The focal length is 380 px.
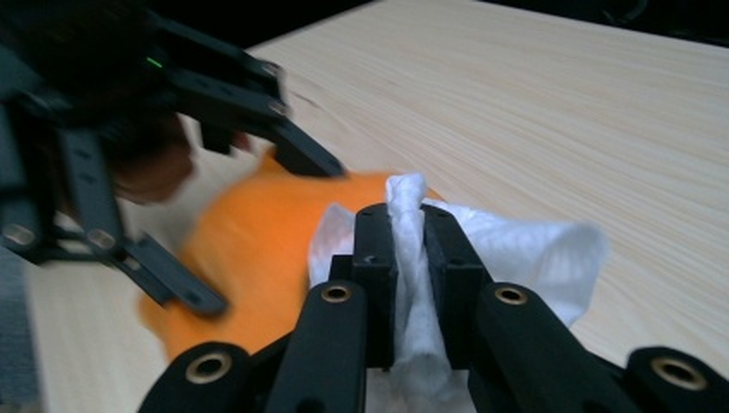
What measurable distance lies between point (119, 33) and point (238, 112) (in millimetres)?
51

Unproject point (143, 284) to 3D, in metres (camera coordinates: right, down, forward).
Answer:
(-0.064, 0.023, 0.108)

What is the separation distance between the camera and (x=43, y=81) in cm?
13.6

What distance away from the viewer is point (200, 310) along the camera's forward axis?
0.332 feet

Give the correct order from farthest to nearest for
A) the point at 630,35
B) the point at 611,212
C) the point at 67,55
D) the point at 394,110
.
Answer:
the point at 630,35 > the point at 394,110 > the point at 611,212 > the point at 67,55

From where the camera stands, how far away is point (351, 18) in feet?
1.817

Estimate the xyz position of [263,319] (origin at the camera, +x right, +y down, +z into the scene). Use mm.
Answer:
(-26, 30, 98)

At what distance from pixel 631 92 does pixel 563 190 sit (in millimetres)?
159

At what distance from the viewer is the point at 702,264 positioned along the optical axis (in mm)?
202

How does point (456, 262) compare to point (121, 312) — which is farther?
point (121, 312)

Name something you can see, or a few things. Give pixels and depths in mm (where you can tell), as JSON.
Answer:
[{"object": "toy", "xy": [250, 258], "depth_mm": 114}, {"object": "wipe", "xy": [535, 250]}]

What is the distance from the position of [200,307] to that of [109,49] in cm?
11.2

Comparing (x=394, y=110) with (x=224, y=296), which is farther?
(x=394, y=110)

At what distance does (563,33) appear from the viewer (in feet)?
1.423

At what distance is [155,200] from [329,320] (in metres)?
0.171

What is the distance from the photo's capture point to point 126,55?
0.150 meters

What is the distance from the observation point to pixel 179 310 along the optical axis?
108 mm

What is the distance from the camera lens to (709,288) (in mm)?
191
